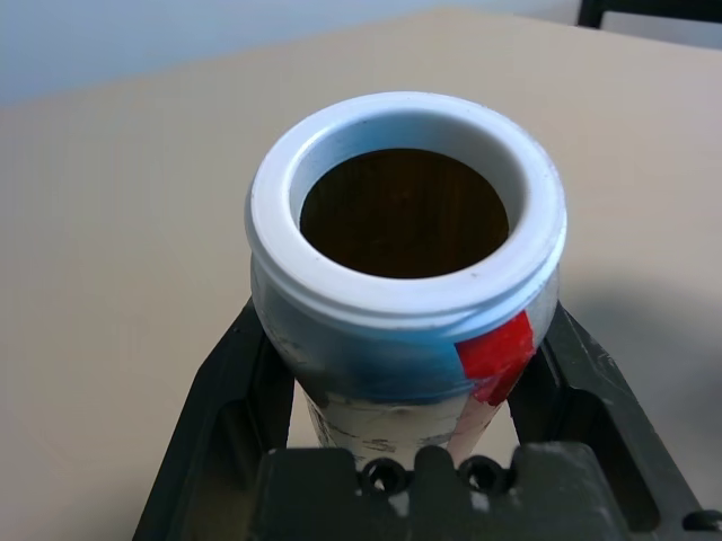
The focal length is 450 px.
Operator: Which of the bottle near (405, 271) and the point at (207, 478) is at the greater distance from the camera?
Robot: the bottle near (405, 271)
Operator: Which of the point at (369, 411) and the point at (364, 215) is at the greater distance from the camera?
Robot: the point at (364, 215)
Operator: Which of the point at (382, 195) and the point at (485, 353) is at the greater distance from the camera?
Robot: the point at (382, 195)
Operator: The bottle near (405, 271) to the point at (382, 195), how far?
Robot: 2.3 cm
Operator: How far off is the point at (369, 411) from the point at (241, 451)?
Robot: 2.6 cm
